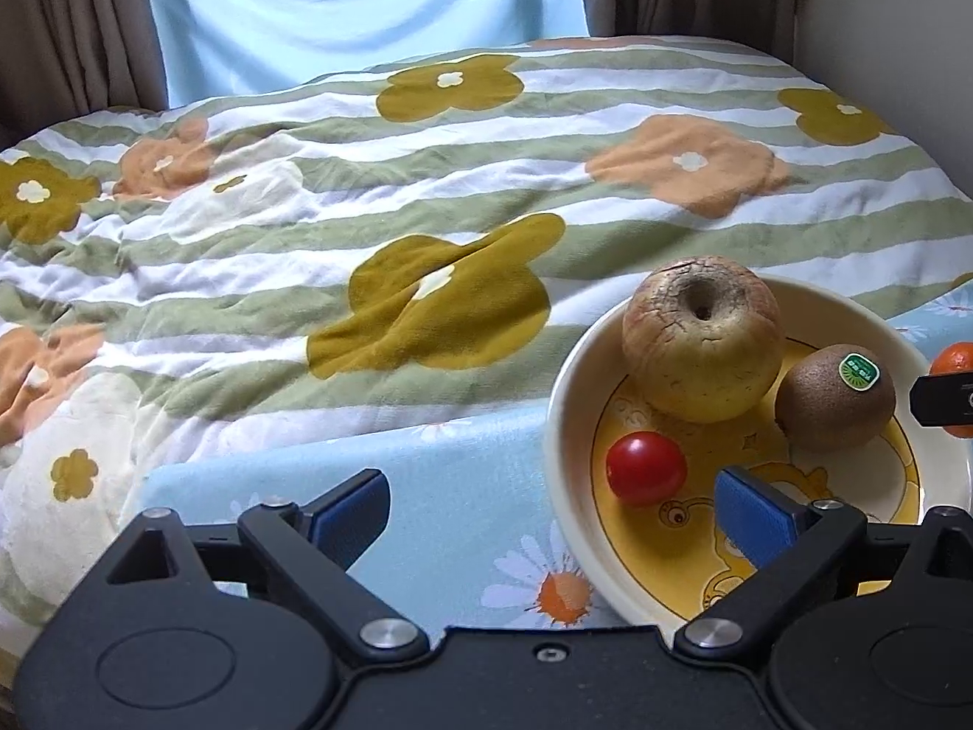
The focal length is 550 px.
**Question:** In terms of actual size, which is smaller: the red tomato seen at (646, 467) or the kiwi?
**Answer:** The red tomato

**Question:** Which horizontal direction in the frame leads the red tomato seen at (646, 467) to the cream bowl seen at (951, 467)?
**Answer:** Right

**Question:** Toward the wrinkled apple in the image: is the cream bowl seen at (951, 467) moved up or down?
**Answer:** Up

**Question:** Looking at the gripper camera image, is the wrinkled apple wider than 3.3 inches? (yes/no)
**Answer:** No

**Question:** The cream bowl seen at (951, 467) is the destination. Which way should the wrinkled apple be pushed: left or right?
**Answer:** Right

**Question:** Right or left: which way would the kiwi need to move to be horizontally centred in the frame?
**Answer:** Left

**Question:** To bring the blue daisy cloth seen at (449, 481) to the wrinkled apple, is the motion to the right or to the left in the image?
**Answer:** Right

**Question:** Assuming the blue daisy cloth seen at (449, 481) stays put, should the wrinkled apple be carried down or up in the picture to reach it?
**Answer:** Down

